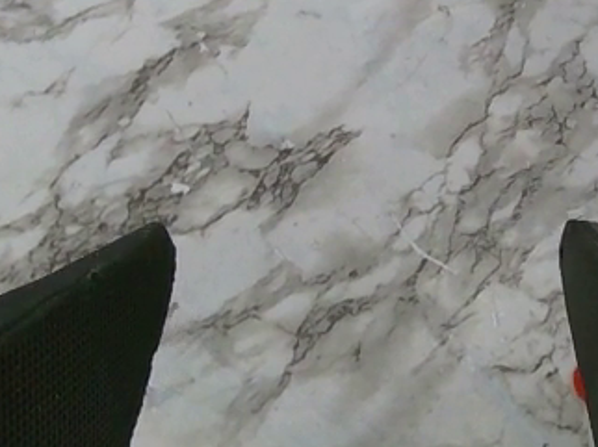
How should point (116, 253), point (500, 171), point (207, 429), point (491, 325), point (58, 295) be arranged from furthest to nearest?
point (500, 171) → point (491, 325) → point (207, 429) → point (116, 253) → point (58, 295)

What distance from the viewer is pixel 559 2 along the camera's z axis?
415 millimetres

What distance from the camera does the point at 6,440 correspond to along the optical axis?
0.093 m

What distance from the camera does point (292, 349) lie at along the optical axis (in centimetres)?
31.4

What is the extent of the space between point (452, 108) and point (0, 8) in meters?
0.244

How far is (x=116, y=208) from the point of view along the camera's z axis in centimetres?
34.3

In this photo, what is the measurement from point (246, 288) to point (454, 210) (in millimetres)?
104

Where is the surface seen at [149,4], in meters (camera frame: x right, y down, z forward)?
(-0.081, -0.120, 0.402)

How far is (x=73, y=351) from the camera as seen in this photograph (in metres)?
0.110

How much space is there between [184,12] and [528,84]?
19.3 centimetres

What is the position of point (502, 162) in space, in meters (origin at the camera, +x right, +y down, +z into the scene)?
(0.103, -0.031, 0.360)

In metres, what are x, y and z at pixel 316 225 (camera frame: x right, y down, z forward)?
(0.009, 0.000, 0.341)

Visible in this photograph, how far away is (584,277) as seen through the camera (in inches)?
5.13

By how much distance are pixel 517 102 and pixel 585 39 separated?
0.230 ft

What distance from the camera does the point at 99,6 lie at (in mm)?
400

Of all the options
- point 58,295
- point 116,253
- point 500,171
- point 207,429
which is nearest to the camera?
point 58,295

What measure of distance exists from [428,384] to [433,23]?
206mm

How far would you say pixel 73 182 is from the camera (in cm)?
34.9

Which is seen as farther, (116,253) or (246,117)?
(246,117)

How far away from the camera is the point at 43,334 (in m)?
0.101

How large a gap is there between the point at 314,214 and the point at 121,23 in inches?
6.04

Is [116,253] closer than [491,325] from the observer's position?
Yes
